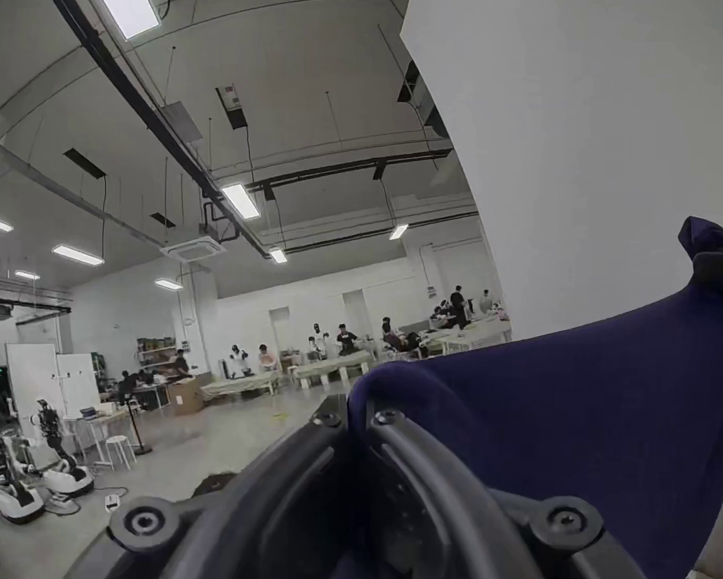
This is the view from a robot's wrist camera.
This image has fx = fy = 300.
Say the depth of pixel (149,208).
6.18m

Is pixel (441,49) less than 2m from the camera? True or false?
True

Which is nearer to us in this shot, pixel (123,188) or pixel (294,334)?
Pixel (123,188)

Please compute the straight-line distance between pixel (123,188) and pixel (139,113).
4.60m

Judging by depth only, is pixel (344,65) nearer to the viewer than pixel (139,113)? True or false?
False

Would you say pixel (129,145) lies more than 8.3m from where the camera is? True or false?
False

